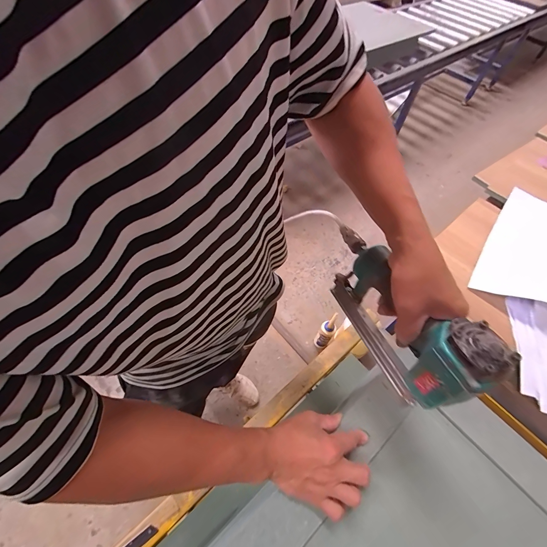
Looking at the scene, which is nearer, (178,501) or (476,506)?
(476,506)

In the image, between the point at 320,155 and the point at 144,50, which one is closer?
the point at 144,50

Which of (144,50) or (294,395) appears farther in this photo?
(294,395)

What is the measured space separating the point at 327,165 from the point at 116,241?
1.682ft

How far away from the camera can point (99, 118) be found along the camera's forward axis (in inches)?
5.06

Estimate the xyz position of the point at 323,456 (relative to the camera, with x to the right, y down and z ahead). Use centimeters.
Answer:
(6.0, 22.1, 33.4)

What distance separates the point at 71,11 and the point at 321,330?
1.115 metres

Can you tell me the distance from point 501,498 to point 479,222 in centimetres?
67.3

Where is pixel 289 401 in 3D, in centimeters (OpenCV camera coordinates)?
(3.5, 27.1, 58.6)

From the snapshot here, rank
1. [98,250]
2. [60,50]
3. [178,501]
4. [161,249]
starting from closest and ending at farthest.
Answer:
[60,50] → [98,250] → [161,249] → [178,501]

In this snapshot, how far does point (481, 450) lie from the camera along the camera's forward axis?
0.400 meters

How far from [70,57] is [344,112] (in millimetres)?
261

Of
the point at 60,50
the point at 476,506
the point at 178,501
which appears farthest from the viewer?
the point at 178,501

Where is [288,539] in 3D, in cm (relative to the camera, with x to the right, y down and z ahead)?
(1.8, 31.9, 33.1)

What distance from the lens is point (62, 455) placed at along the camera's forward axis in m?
0.210

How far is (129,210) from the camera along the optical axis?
0.163 meters

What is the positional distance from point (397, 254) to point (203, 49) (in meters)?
0.256

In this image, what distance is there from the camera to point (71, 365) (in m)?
0.200

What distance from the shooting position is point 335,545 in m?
0.334

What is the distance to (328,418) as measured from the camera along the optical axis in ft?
1.296

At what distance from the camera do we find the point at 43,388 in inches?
7.91

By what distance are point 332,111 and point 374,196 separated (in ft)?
0.346

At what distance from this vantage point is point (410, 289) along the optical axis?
0.954ft
